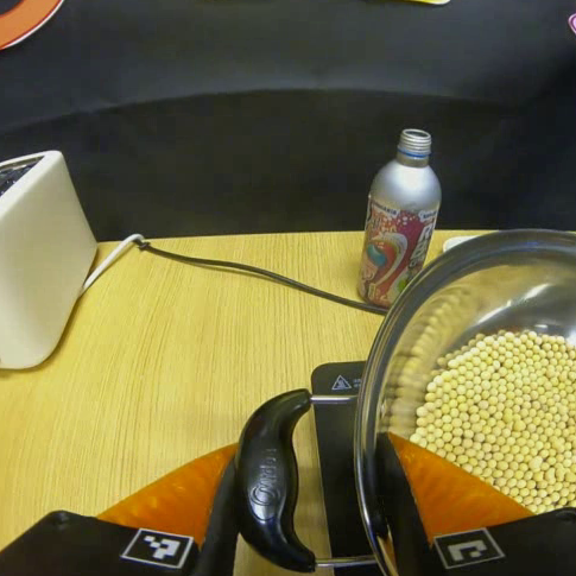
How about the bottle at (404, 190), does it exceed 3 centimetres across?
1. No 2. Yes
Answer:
2.
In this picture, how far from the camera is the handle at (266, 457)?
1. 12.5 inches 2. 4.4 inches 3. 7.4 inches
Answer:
2.
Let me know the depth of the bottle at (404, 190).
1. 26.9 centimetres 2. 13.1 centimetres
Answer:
1.
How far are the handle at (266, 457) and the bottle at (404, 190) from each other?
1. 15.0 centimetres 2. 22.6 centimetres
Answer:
2.
